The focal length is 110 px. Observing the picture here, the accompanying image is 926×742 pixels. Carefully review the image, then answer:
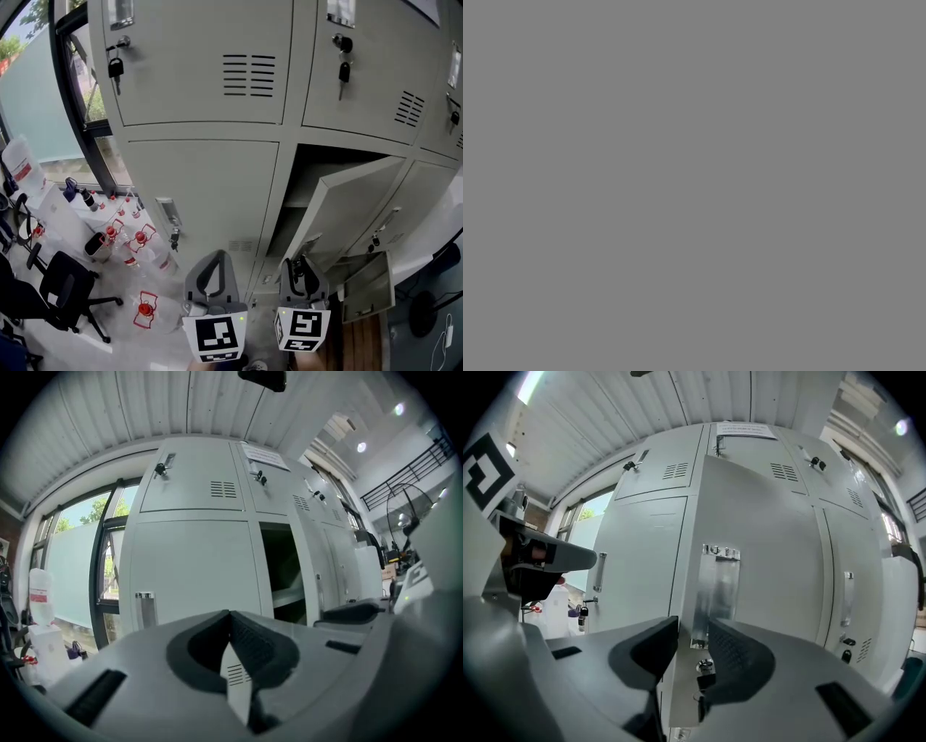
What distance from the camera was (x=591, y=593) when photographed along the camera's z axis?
0.820ft

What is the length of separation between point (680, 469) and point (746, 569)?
31.2 cm

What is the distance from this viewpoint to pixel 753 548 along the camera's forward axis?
0.420 ft

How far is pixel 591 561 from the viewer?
0.13 m

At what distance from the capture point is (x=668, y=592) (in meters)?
0.20

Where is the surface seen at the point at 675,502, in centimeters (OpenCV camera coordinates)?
(-4.2, -12.4, 24.6)

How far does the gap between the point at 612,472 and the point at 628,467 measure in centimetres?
176.1

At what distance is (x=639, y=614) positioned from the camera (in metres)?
0.20

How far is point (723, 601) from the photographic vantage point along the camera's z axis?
115 mm

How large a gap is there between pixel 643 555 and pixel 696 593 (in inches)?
6.50

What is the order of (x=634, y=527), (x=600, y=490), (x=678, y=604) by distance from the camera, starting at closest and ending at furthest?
(x=678, y=604)
(x=634, y=527)
(x=600, y=490)

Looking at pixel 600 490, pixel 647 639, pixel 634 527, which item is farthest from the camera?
pixel 600 490

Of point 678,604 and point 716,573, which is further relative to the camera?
point 678,604

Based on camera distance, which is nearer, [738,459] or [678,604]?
[678,604]

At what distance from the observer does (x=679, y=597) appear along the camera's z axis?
0.20 m

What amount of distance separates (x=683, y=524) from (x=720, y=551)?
0.425 feet

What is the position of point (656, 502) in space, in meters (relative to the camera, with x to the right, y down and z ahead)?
(-0.092, -0.134, 0.260)

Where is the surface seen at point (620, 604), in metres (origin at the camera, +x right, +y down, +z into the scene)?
(-0.167, 0.105, 0.219)

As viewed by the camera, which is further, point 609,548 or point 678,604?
point 609,548

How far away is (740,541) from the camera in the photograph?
0.419ft

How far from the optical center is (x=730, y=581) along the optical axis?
11.9 cm

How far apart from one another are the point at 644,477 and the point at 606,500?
2.03 metres

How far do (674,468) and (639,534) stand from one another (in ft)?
0.71
